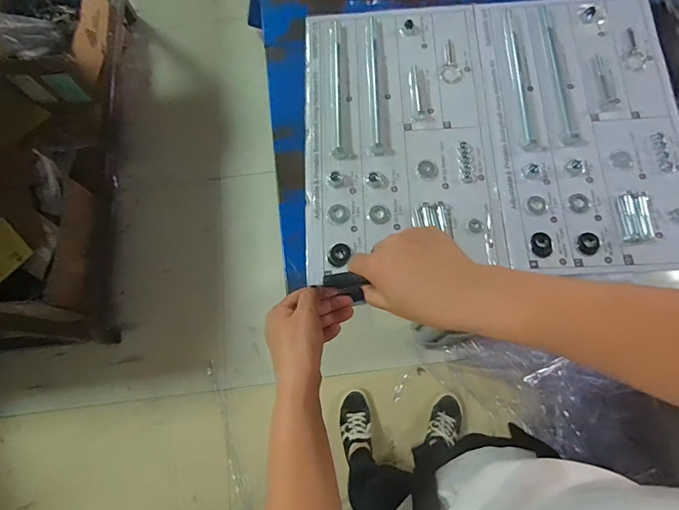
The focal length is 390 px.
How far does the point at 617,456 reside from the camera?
1274 mm

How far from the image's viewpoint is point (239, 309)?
5.023 ft

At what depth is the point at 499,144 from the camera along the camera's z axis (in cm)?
52.0

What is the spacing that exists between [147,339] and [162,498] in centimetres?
66.1

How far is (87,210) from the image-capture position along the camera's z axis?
1.51 m

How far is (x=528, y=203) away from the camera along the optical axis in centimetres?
49.3

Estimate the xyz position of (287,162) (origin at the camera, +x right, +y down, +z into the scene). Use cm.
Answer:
(-7.5, -13.1, 55.6)

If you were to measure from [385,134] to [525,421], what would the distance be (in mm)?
1246

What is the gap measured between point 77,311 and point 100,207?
16.37 inches

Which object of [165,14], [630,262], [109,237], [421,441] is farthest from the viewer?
[165,14]

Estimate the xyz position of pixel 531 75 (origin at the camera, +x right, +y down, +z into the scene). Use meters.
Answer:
(0.269, -0.252, 0.547)

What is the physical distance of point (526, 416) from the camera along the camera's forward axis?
4.471 ft

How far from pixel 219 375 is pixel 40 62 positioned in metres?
1.60

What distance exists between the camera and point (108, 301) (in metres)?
1.52

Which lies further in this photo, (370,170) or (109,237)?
(109,237)

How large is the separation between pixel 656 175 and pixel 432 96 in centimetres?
30.4

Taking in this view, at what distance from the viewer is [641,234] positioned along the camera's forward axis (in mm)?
474

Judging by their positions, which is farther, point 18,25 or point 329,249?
point 18,25

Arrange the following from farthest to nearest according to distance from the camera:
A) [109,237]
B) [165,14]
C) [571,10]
[165,14] → [109,237] → [571,10]

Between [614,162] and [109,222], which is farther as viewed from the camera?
[109,222]

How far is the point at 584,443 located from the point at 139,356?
1667 millimetres

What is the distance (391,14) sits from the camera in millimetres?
585

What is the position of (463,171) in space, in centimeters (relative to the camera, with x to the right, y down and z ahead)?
(16.0, -10.8, 50.6)
